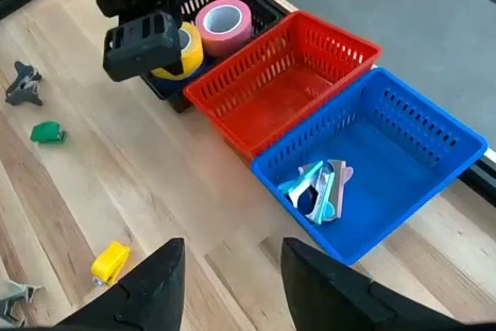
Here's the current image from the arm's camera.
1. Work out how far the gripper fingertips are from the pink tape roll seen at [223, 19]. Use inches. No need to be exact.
14 inches
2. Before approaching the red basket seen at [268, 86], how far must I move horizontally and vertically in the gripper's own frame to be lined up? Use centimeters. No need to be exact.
6 centimeters right and 3 centimeters up
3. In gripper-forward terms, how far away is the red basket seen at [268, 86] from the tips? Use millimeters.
309 millimeters
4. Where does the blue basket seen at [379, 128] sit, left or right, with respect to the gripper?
Right
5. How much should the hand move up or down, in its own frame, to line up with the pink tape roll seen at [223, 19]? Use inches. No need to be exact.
4 inches up
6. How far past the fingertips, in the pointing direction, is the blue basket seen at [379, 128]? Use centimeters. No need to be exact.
25 centimeters
